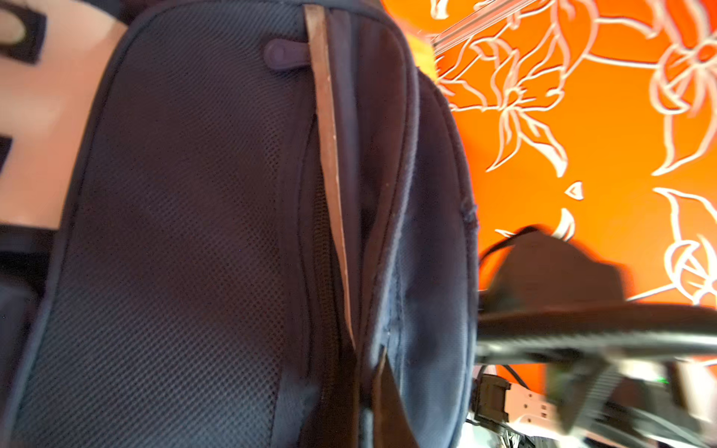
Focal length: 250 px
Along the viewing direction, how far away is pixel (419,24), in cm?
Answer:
I'd say 62.6 centimeters.
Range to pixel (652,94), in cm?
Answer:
Depth: 49.4 centimeters.
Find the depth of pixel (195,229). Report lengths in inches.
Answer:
The depth is 4.0 inches.
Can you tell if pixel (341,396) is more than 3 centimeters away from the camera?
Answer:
yep
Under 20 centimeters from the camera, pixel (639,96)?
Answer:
nope
